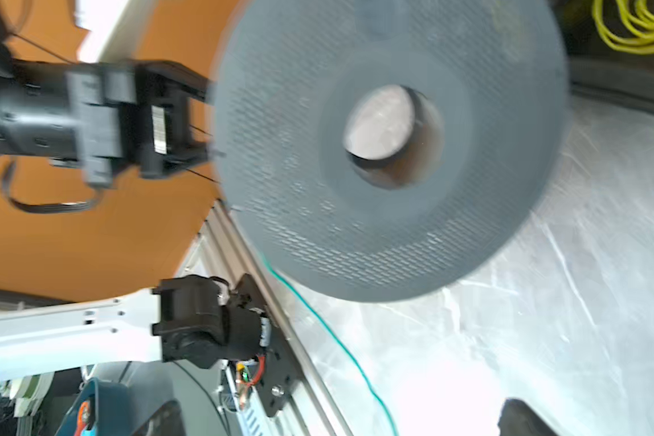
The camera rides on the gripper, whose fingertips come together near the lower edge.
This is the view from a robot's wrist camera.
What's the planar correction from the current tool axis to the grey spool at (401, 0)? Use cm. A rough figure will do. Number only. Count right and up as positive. [3, 8]
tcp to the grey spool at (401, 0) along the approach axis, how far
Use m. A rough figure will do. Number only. 0.14
